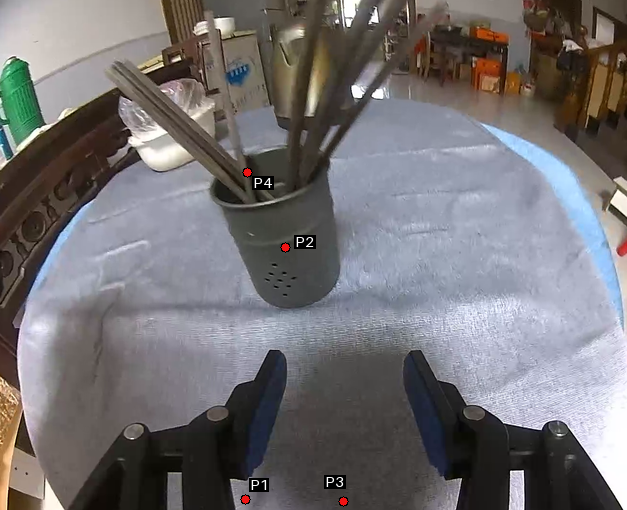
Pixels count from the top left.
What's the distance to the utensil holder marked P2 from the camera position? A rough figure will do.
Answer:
183 mm
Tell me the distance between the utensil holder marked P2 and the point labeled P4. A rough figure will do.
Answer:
60 mm
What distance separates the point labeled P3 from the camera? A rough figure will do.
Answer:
122 mm
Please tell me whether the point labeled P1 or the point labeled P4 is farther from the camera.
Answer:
the point labeled P4
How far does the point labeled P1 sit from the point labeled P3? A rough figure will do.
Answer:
59 mm
